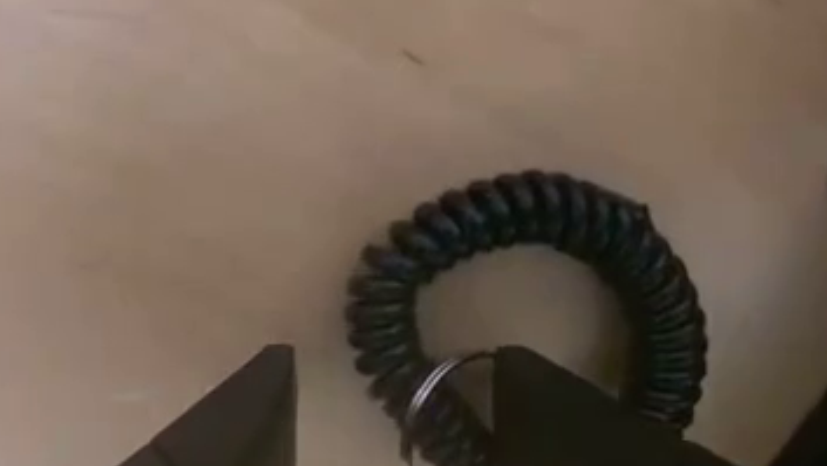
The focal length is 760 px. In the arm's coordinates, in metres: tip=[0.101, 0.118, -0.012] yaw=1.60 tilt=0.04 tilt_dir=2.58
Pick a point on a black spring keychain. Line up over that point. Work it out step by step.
Black spring keychain: at (530, 331)
Spot straight below the gripper: (403, 378)
Offset right in the image ≈ 0.018 m
Offset up in the image ≈ 0.006 m
Image right, in the arm's axes = (cos(yaw), sin(yaw)) = (cos(1.60), sin(1.60)) = (-0.029, 1.000)
Image up, in the arm's axes = (-sin(yaw), cos(yaw)) = (-1.000, -0.029)
Move = offset right × image right + offset up × image up = 0.018 × (-0.029, 1.000) + 0.006 × (-1.000, -0.029) = (-0.007, 0.018) m
New position = tip + move = (0.101, 0.118) + (-0.007, 0.018) = (0.094, 0.136) m
Length of the move = √((-0.007)² + 0.018²) = 0.019 m
Already lined up (within 0.02 m)? 0.019 < 0.02, so yes
